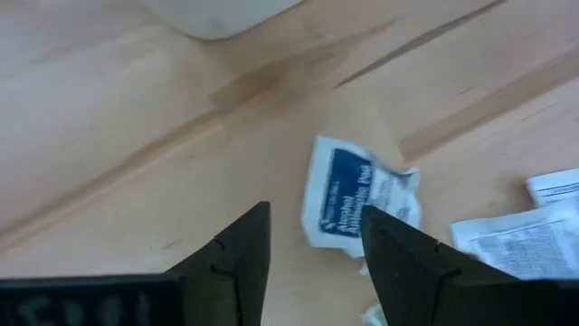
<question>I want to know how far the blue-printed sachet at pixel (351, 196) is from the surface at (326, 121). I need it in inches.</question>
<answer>roughly 1.3in</answer>
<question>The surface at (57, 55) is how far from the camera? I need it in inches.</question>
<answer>Depth: 4.9in.</answer>
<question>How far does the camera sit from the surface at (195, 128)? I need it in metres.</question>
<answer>That's 0.128m.</answer>
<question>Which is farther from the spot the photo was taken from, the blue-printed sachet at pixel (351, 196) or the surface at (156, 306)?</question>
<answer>The blue-printed sachet at pixel (351, 196), it's more distant.</answer>
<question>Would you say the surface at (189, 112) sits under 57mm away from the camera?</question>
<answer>nope</answer>
